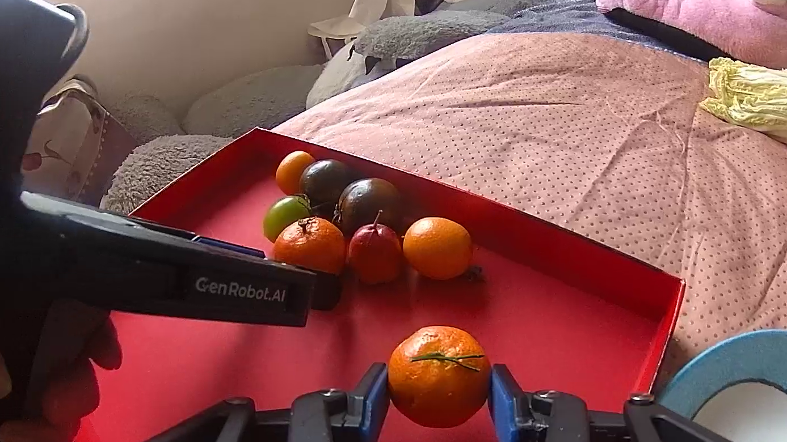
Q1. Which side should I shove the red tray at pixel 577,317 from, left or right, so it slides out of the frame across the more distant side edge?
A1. Right

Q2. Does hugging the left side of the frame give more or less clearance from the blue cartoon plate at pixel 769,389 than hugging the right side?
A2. More

